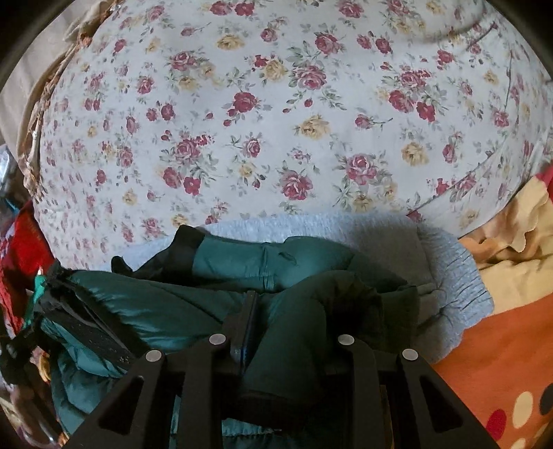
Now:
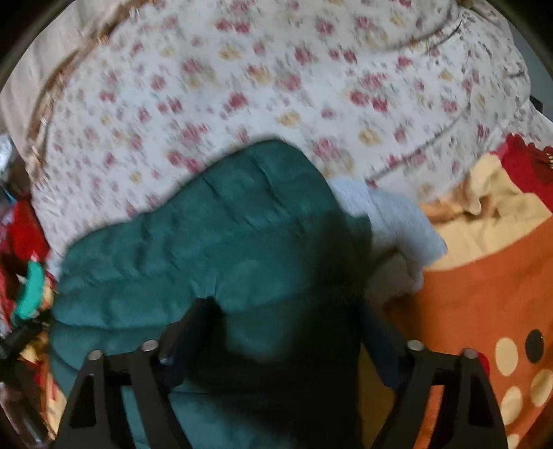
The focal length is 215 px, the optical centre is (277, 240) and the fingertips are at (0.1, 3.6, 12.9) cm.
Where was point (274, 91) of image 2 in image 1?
[291, 88]
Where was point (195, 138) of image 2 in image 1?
[194, 152]
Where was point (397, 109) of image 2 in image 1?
[445, 117]
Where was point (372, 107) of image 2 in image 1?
[417, 112]
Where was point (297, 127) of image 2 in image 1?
[325, 139]
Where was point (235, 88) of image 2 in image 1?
[241, 86]
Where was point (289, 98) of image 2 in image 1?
[312, 98]
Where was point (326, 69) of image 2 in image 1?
[356, 61]
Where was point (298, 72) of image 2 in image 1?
[320, 63]
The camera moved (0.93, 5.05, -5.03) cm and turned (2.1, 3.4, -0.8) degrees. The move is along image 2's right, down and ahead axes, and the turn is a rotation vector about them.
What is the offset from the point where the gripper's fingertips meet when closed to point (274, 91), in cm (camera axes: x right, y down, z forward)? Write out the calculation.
Match in image 1: (291, 88)
Lens distortion: too large to triangulate
Depth by eye ~ 21.9 cm
Right of the camera ~ -0.4 cm
Down from the camera ~ -18.6 cm
Offset = (right, down, depth) - fingertips = (-0.4, -18.6, 21.9) - (0.1, 3.6, 12.9) = (-0.5, -22.2, 9.0) cm
Between the fingers? no
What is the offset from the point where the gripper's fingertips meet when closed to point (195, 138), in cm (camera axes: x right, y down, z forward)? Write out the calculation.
Match in image 1: (194, 152)
Lens distortion: too large to triangulate
Depth by eye ~ 25.8 cm
Right of the camera ~ -11.3 cm
Down from the camera ~ -14.2 cm
Offset = (right, down, depth) - fingertips = (-11.3, -14.2, 25.8) - (0.1, 3.6, 12.9) = (-11.4, -17.8, 12.9) cm
Between the fingers? no
